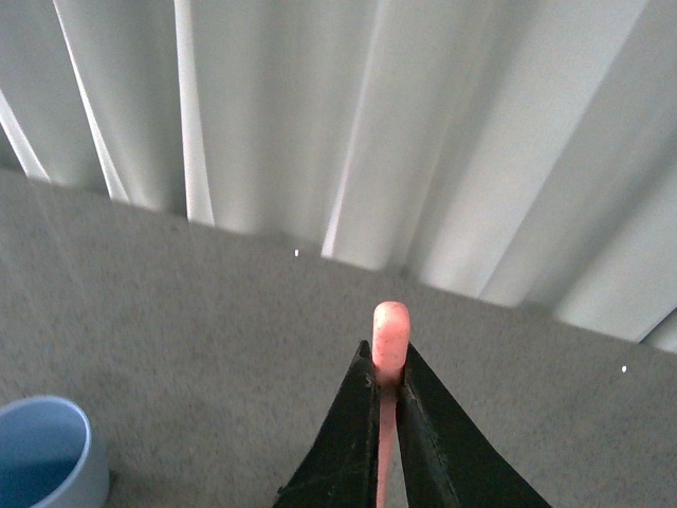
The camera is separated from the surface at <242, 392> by 16.6 inches.
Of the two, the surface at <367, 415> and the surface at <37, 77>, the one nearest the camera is the surface at <367, 415>.
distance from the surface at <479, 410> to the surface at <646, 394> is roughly 8.5 inches
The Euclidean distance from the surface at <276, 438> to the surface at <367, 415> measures 14.1 inches.
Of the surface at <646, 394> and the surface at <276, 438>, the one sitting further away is the surface at <646, 394>.
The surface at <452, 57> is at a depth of 14.8 inches.
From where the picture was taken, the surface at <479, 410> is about 17.5 inches away.
